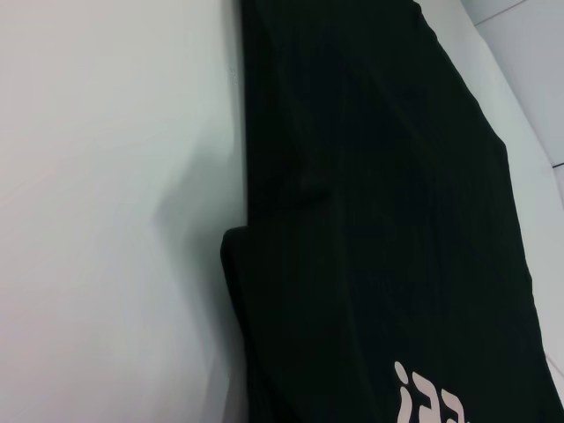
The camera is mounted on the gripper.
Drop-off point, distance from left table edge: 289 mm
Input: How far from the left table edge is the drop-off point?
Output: 289 mm
Input: Which is the far one, the point at (397, 365) or the point at (84, 106)?
Output: point at (397, 365)
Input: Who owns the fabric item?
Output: I can't tell from the photo who owns it.
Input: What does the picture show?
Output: A close-up of dark fabric with pale lettering near the bottom, lying on a plain white surface.
Input: Could you estimate how far the point at (365, 349) is from the camera, in inches?
Output: 11.2
Input: Which is nearer to us in this shot, the shirt located at (379, 221) or the point at (527, 131)?
Output: shirt located at (379, 221)
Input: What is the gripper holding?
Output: No gripper can be seen
